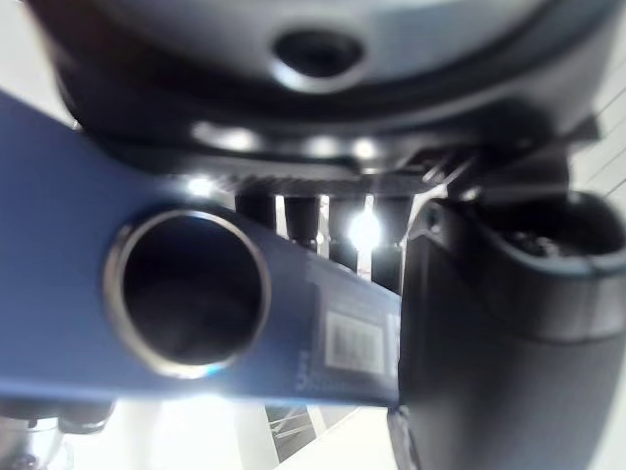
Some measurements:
Which is nearer in depth, the surface at (366, 126) or the surface at (298, 286)?
Answer: the surface at (366, 126)
Distance from the surface at (317, 385) to the surface at (344, 355)?
Answer: approx. 1.4cm
Work out which of the surface at (609, 378) and the surface at (317, 385) is closer to the camera.
Answer: the surface at (609, 378)
What distance is the surface at (407, 433) from the camera at?
Answer: approx. 6.9cm
the surface at (260, 328) or the surface at (344, 355) nearer to camera
Answer: the surface at (260, 328)
how far apart the surface at (609, 378) and the surface at (260, 328)
Answer: approx. 5.6cm
What's the spatial distance between the surface at (366, 126) and the surface at (407, 433)?
Answer: approx. 7.1cm
